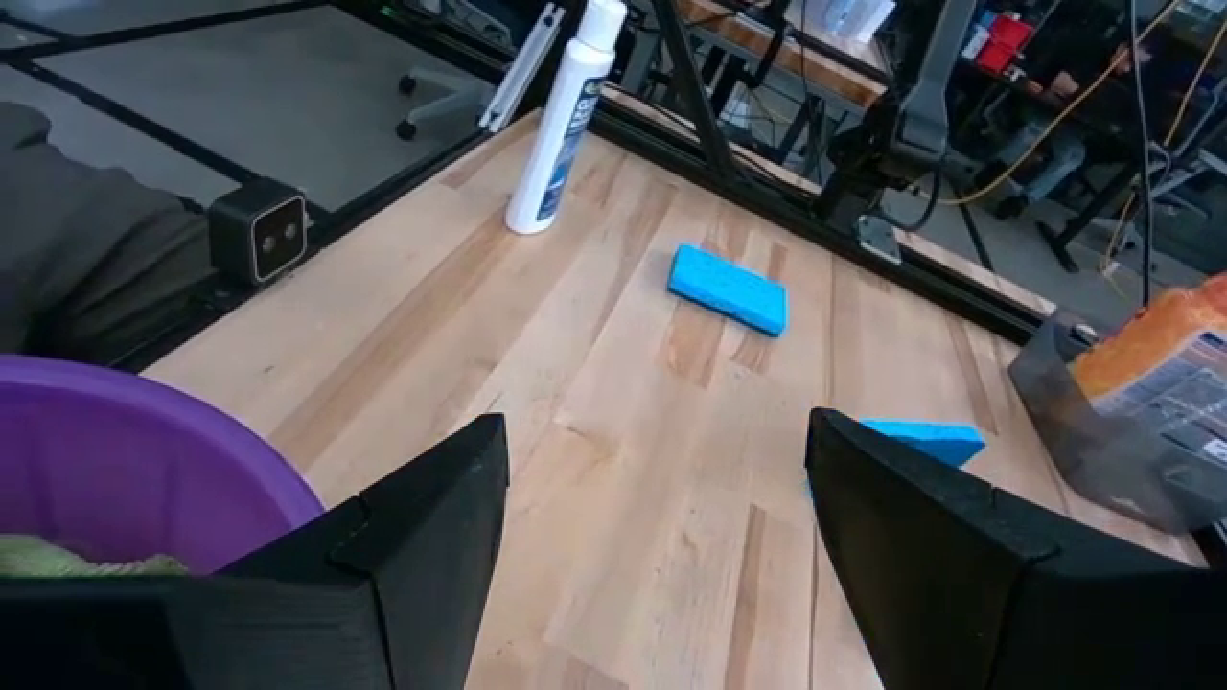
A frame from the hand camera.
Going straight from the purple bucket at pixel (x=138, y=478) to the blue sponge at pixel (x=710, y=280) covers 432 millimeters.
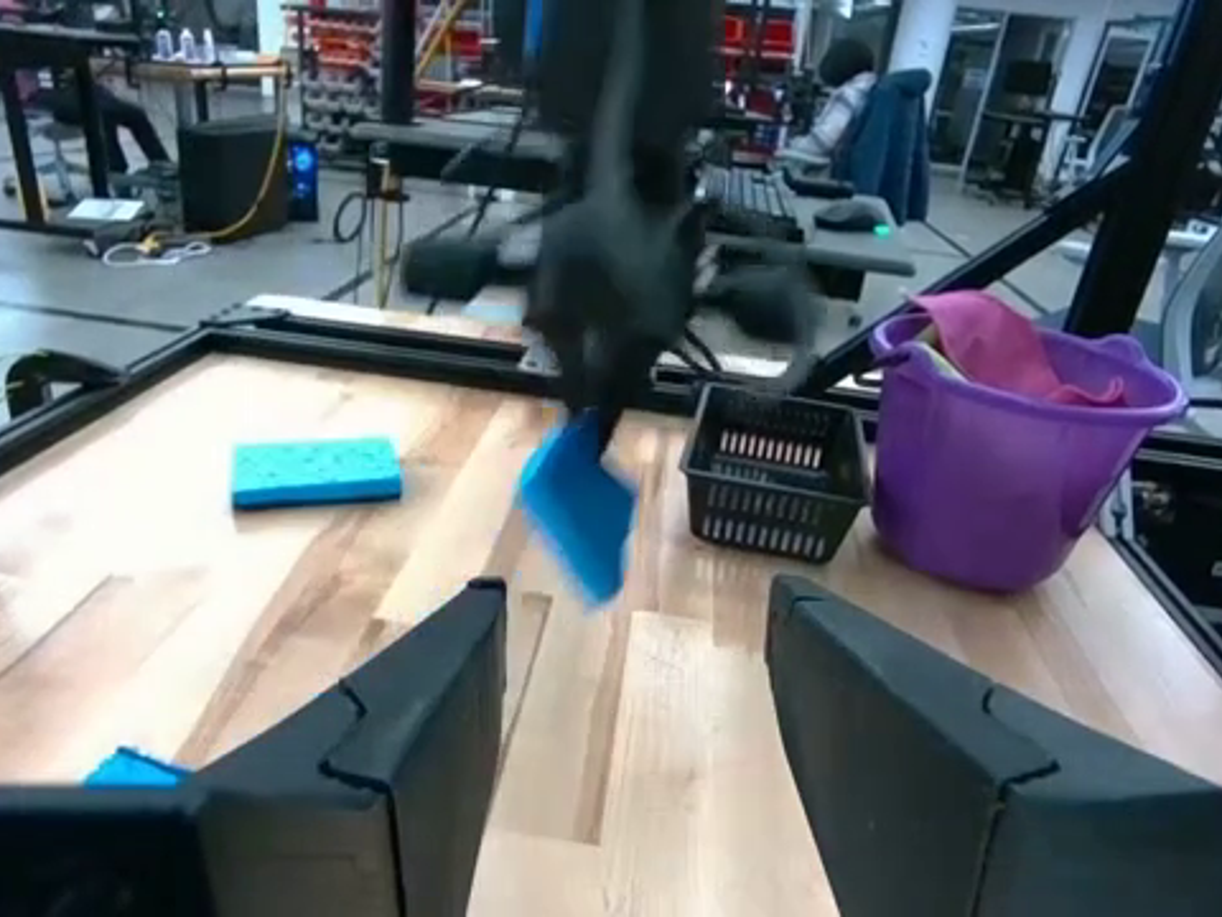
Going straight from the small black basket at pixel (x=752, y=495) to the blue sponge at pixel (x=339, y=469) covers 259 millimeters.
